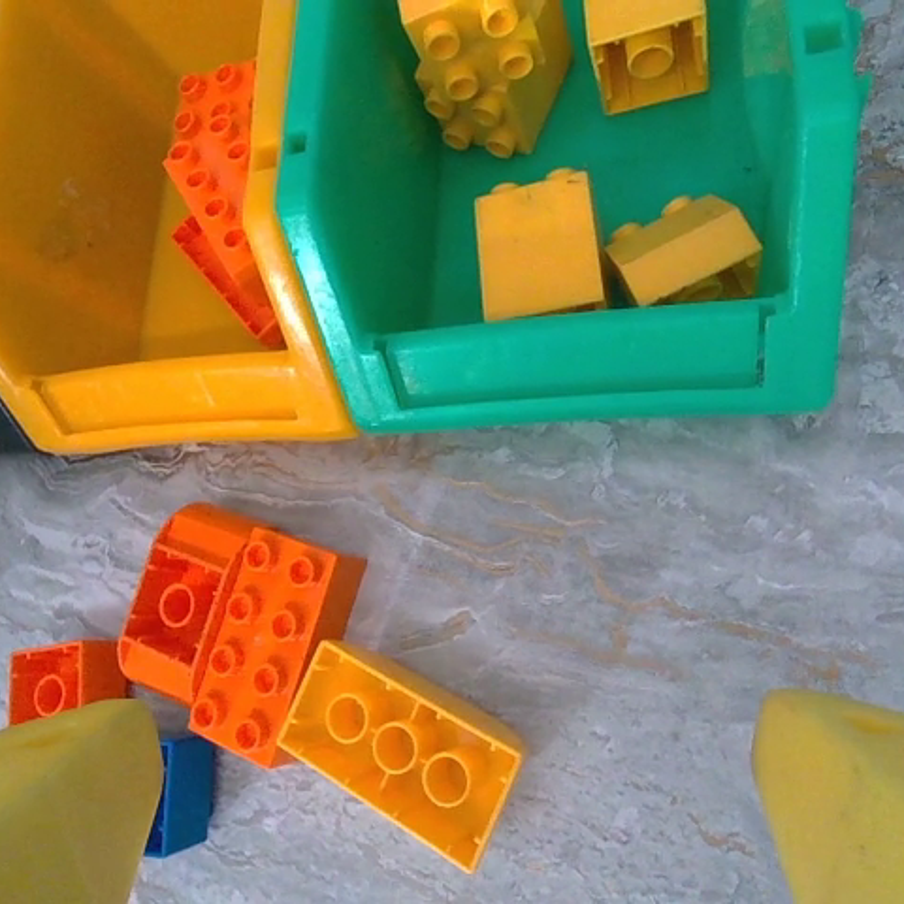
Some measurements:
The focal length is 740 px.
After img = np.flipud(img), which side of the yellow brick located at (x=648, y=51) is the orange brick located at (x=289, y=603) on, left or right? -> left
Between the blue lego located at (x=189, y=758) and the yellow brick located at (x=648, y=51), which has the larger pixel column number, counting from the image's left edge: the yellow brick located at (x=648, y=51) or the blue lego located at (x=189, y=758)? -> the yellow brick
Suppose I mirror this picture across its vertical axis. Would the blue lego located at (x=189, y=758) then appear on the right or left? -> right
